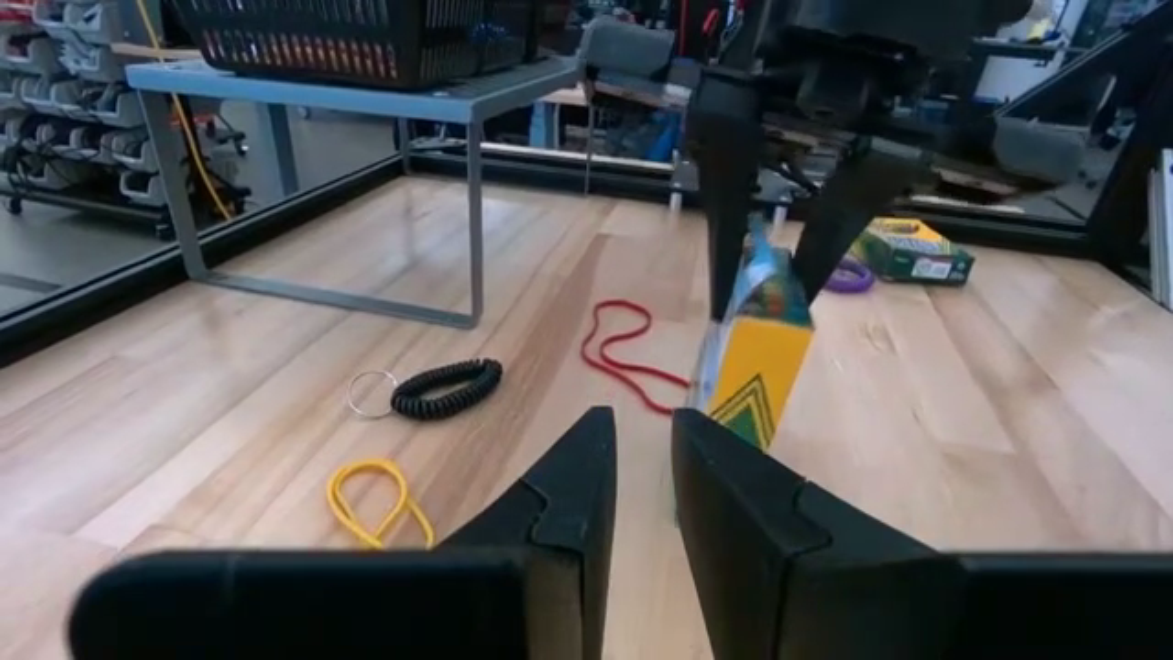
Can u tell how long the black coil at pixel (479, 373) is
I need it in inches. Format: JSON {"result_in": 2.3}
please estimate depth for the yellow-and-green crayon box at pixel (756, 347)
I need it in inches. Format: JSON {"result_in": 7.3}
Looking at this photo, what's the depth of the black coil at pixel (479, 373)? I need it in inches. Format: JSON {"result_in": 12.8}
